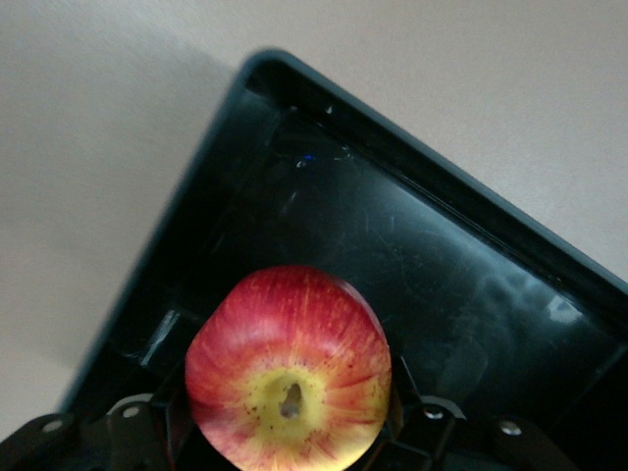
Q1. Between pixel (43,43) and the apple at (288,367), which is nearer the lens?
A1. The apple at (288,367)

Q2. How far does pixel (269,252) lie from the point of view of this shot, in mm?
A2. 261mm

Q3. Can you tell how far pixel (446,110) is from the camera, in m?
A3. 0.239m

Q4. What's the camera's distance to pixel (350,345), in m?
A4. 0.119m

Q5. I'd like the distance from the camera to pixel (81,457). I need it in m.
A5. 0.101m

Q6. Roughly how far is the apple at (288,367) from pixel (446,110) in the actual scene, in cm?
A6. 19.4cm

